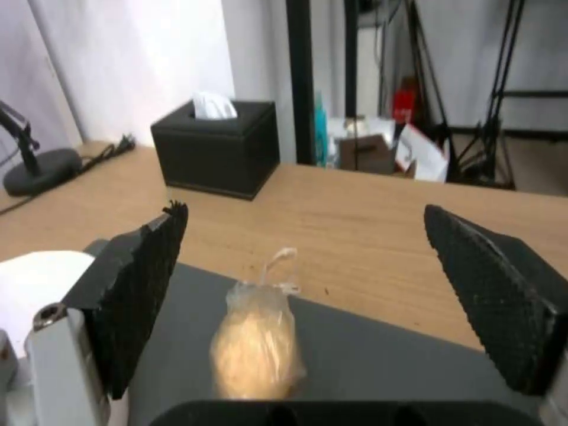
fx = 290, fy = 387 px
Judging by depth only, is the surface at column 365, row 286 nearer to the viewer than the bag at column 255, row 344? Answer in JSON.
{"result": false}

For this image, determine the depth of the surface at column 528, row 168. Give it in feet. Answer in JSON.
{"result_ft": 6.4}

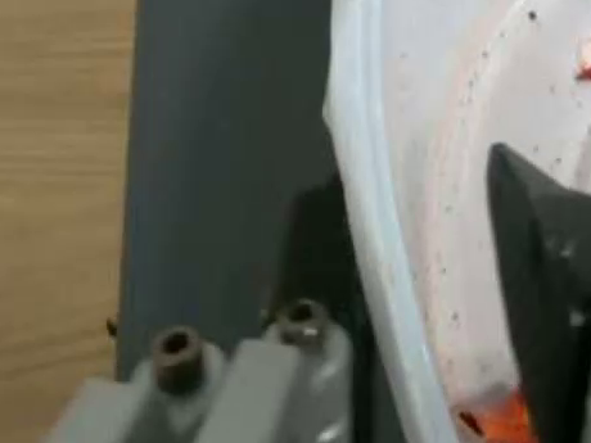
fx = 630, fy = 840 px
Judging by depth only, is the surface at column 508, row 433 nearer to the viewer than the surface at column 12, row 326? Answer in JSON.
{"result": true}

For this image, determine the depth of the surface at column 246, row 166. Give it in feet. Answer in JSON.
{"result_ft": 0.6}

